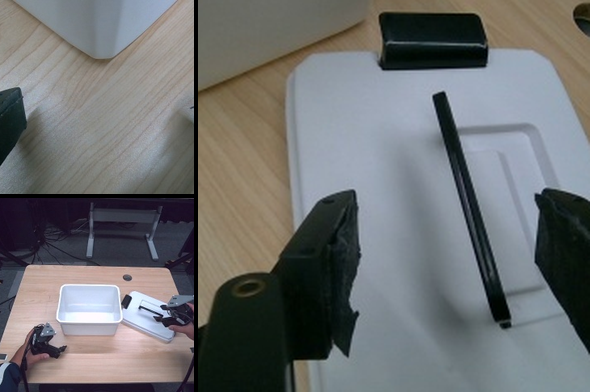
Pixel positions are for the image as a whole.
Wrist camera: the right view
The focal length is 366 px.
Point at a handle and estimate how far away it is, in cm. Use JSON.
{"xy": [473, 208], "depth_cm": 18.1}
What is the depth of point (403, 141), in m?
0.204
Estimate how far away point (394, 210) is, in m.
0.185
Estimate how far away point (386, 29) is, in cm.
21.7
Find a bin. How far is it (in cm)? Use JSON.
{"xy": [214, 32], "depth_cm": 19.1}
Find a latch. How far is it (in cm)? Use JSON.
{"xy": [431, 40], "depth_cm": 22.1}
